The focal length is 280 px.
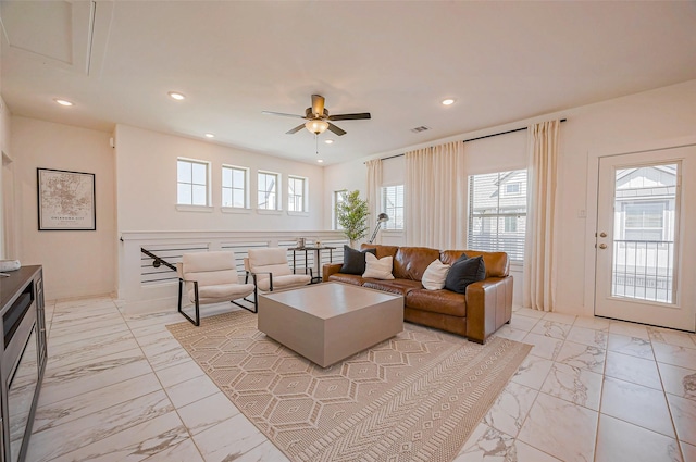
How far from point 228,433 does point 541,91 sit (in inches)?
171

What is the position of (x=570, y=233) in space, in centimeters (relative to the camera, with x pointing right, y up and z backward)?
(299, -3, -381)

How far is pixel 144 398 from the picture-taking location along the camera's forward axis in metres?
1.95

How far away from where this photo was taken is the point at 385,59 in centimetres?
264

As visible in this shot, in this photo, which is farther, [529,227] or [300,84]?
[529,227]

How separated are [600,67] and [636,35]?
1.59ft

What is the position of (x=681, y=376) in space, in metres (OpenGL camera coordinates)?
(2.61, -1.14, -2.22)

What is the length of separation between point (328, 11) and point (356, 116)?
113cm

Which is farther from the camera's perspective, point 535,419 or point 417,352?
point 417,352

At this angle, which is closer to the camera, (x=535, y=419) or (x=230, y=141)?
(x=535, y=419)

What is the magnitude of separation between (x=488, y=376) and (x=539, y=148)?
10.8 feet

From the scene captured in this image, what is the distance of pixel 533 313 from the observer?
3840 millimetres

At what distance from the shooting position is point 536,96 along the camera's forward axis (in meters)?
3.37

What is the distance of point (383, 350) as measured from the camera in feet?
8.77

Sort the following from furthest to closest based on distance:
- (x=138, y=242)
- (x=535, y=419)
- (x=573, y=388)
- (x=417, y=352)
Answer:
(x=138, y=242)
(x=417, y=352)
(x=573, y=388)
(x=535, y=419)

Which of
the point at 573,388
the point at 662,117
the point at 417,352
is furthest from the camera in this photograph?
the point at 662,117

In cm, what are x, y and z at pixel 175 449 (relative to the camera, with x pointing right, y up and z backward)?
(-91, -116, -150)

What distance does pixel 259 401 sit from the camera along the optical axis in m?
1.91

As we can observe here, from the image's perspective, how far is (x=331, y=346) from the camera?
7.52ft

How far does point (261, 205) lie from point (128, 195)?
7.71 ft

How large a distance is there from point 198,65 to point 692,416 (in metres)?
4.63

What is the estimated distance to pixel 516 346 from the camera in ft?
9.16

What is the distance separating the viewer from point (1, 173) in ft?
11.2
